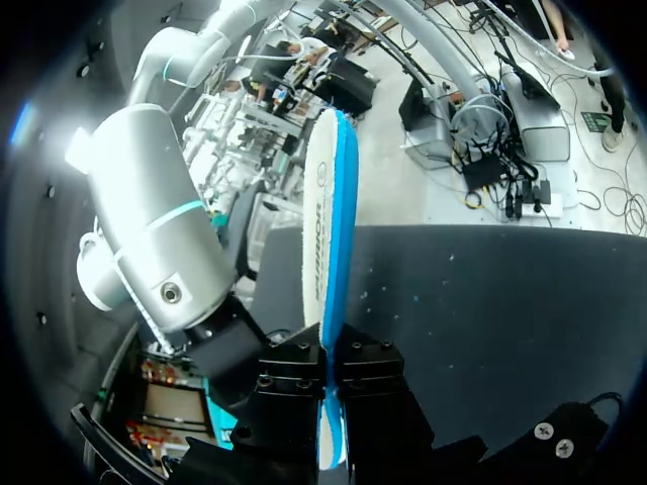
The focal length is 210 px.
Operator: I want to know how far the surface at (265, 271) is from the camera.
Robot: The surface at (265, 271) sits about 703 mm away.
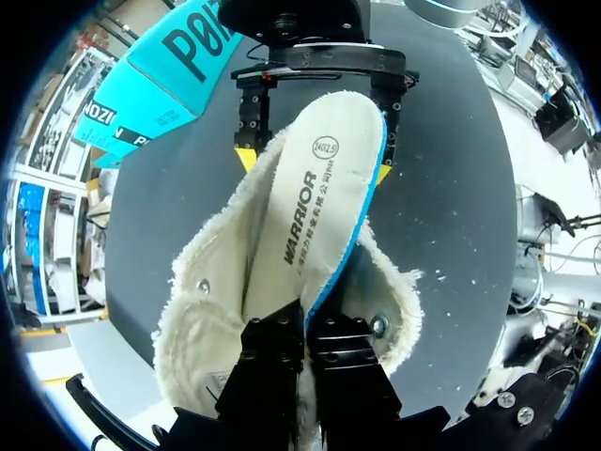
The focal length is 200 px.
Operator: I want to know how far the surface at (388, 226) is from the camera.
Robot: The surface at (388, 226) sits about 153 mm away.
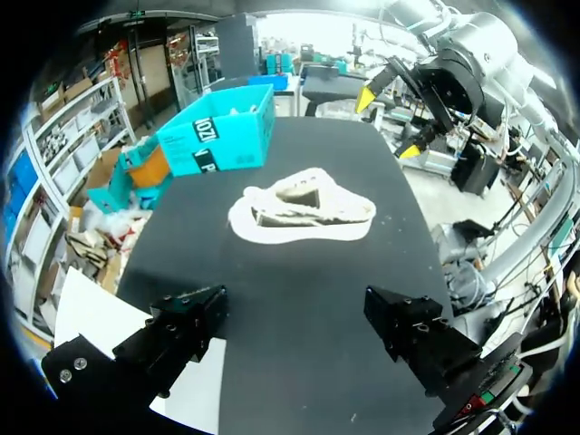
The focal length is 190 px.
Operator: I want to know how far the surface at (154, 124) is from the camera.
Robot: The surface at (154, 124) sits about 1798 mm away.
